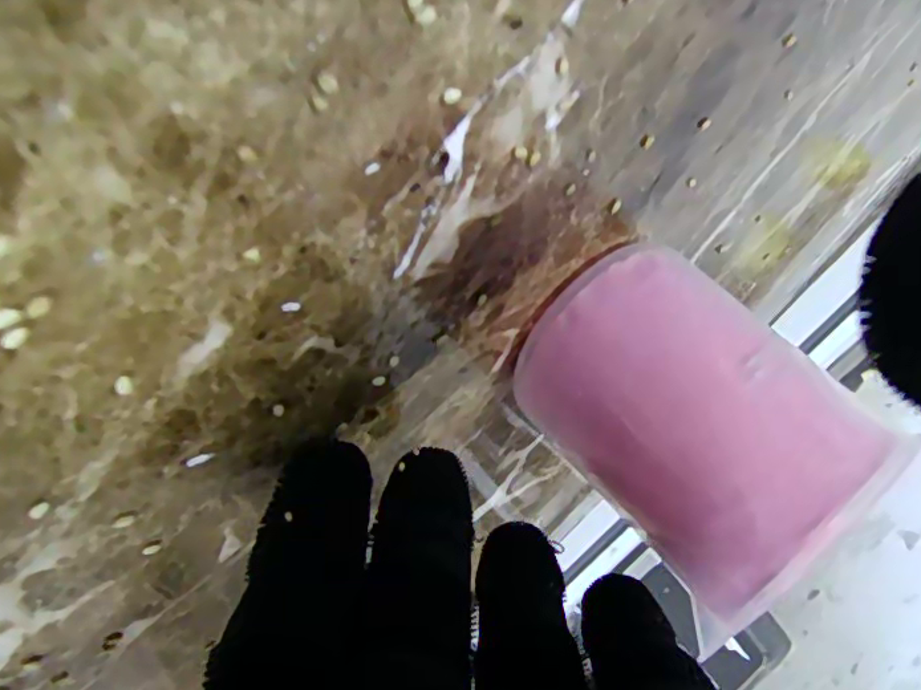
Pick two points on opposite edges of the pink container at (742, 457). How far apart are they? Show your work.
True size: about 8.0 cm
Opposite edges: (558, 294), (814, 556)
Apparent size = sqrt((814 - 558)^2 + (556 - 294)^2) = 366 px
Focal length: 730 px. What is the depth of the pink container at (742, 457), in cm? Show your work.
Depth = focal length * true size / apparent size = 730 * 8.0 / 366 = 16.0 cm
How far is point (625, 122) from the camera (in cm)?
14.4
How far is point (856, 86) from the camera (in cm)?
23.1
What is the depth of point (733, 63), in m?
0.160
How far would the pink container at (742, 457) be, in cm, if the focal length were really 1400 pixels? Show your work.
Depth = focal length * true size / apparent size = 1400 * 8.0 / 366 = 30.6 cm
